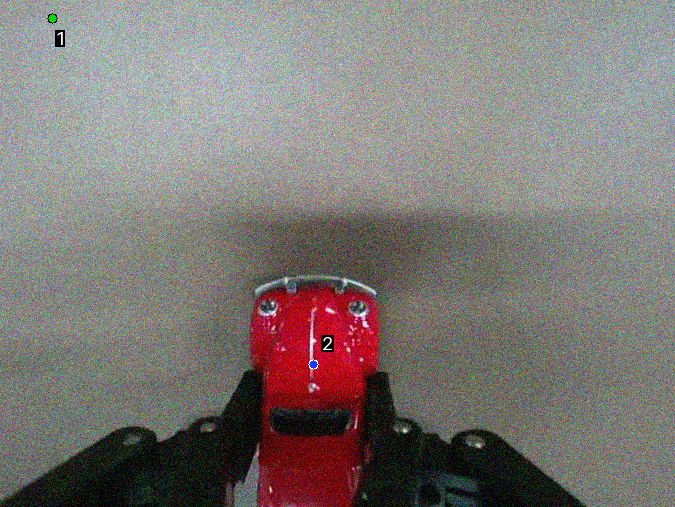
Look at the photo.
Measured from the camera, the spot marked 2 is 0.133 m away.
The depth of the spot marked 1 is 0.143 m.
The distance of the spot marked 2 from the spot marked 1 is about 0.151 m.
